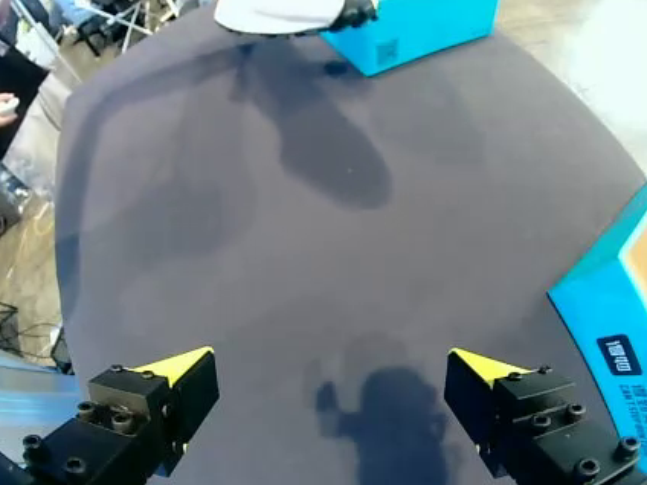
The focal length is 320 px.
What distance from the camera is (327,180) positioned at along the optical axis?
408mm

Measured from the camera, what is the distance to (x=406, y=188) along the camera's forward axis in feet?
1.273

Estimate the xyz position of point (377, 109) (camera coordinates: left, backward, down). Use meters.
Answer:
(-0.079, -0.438, -0.196)

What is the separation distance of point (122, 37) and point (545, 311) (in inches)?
143.97

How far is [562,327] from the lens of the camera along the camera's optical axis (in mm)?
296

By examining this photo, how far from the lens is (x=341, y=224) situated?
38.4cm

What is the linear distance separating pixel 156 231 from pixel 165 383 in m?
0.408

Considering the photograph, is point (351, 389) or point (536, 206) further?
point (536, 206)

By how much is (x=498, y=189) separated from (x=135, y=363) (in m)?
0.534

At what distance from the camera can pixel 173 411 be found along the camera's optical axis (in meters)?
0.073

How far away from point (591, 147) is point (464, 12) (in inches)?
12.13

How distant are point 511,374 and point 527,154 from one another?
1.346 feet

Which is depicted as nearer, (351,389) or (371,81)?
(351,389)

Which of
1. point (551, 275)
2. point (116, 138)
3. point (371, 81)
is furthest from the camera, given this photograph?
point (116, 138)

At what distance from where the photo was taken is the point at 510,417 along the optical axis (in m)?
0.068

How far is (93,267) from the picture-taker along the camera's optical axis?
0.423 metres

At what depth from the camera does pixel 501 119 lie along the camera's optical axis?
40.4cm

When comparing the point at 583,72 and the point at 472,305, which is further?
the point at 583,72

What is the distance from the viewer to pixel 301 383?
1.073ft

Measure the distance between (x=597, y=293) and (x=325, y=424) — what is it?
1.021 feet

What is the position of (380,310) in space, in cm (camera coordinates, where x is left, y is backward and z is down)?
(-6.2, -34.2, 7.4)

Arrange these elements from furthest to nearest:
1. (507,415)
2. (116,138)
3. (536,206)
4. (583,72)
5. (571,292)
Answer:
(583,72) > (116,138) > (536,206) > (571,292) > (507,415)

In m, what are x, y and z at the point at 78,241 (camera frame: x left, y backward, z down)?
(0.434, -0.448, 0.000)
